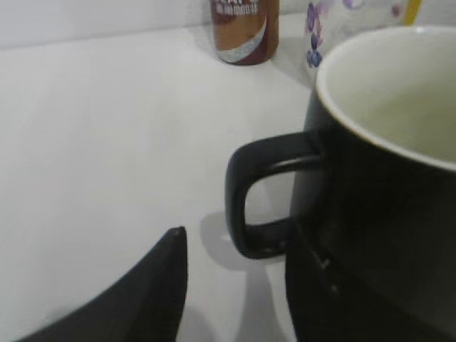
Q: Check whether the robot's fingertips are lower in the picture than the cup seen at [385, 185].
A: yes
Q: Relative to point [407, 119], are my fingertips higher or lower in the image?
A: lower
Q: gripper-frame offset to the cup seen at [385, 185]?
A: right by 1.5 in, up by 1.3 in and back by 0.7 in
